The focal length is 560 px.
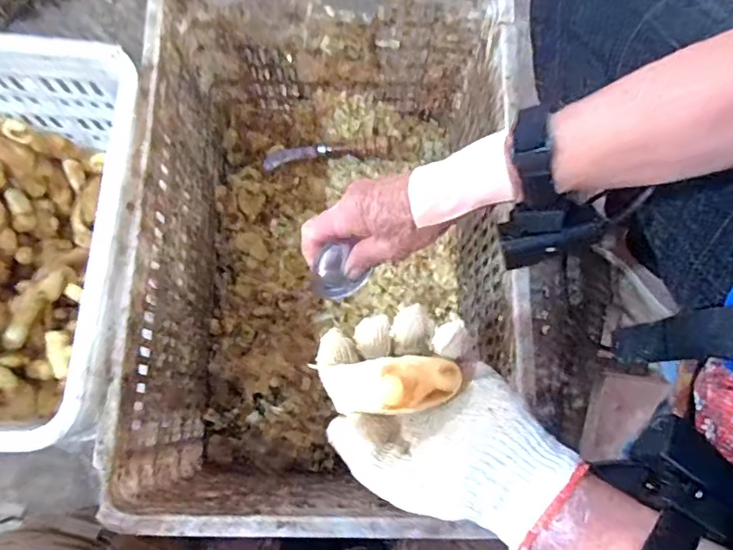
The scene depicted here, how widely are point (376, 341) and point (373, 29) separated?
0.414 meters

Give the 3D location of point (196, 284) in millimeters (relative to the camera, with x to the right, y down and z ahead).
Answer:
(-197, 11, 649)

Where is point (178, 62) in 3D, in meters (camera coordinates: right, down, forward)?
(-0.194, -0.218, 0.578)

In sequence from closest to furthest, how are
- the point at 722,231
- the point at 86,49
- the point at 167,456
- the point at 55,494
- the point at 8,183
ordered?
the point at 722,231, the point at 86,49, the point at 167,456, the point at 8,183, the point at 55,494

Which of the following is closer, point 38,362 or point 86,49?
point 86,49

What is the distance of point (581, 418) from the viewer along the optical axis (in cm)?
70.1

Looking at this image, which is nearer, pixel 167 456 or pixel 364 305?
pixel 167 456

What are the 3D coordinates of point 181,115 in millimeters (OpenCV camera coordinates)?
(-200, -173, 609)

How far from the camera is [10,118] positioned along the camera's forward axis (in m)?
0.630

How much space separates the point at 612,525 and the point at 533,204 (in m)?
0.198

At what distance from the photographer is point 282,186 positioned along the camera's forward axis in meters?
0.755

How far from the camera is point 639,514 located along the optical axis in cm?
30.2

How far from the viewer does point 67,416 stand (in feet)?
1.409

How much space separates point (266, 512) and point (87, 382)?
175 millimetres

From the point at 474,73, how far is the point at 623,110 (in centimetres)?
35.2

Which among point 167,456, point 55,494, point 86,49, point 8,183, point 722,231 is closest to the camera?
point 722,231

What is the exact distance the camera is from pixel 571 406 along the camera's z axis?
70.6 cm

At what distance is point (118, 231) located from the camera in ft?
1.583

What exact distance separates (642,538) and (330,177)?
55.5 centimetres

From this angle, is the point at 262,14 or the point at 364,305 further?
the point at 364,305

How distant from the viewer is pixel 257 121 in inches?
30.27

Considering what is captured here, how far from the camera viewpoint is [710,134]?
1.075ft

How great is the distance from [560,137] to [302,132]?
0.466m
